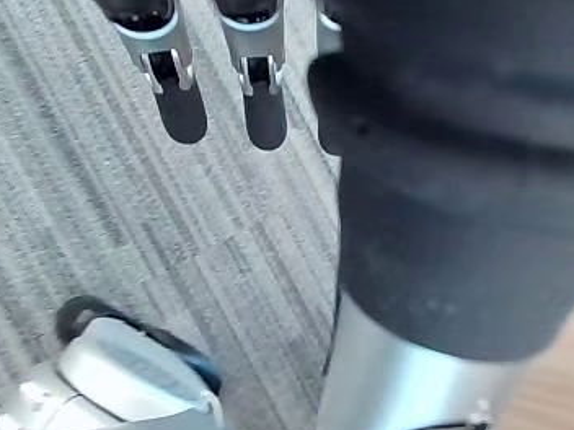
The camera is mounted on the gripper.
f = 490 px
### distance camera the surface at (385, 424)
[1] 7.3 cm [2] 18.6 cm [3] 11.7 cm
[1] 7.3 cm

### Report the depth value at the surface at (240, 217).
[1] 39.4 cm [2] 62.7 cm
[2] 62.7 cm

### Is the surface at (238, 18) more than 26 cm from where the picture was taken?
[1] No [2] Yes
[1] No

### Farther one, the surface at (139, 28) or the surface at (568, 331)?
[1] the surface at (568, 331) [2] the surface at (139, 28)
[1] the surface at (568, 331)

